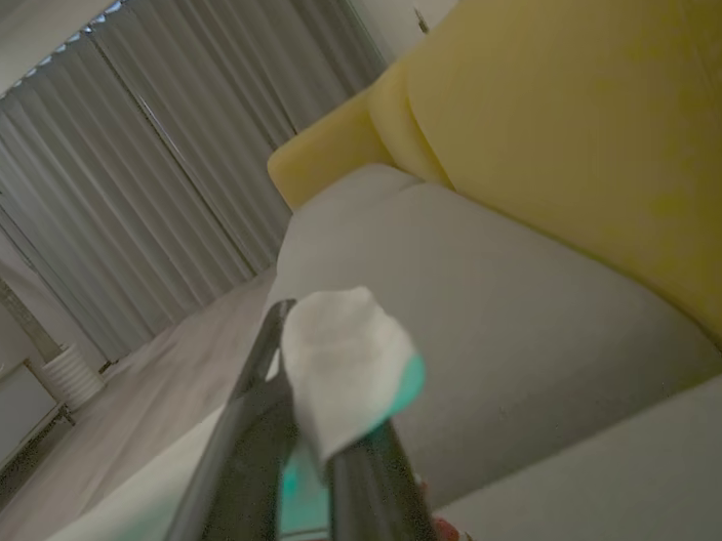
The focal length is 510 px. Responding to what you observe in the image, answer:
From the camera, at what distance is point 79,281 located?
362.3cm

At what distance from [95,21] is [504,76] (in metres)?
3.482

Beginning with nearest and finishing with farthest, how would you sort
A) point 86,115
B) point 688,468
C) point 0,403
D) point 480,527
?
point 688,468
point 480,527
point 0,403
point 86,115

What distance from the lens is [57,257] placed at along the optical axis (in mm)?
3561

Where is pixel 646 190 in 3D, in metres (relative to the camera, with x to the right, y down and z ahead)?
(0.246, -0.070, 0.467)

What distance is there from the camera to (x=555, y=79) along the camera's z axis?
0.510 meters

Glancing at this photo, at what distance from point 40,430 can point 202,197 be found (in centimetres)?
182.0

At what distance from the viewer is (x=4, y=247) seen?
10.907 ft

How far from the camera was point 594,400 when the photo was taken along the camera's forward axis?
1.486 ft

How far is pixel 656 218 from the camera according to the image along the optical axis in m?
0.475

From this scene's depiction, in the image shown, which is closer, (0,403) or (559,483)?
(559,483)

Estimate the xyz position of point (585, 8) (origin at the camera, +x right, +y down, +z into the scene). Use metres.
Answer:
(0.174, -0.204, 0.414)

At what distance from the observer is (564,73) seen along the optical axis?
48.9cm

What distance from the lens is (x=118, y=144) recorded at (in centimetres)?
339.3

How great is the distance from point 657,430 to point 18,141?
4.101 m

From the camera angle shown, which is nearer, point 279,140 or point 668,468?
point 668,468

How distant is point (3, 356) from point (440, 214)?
9.880ft
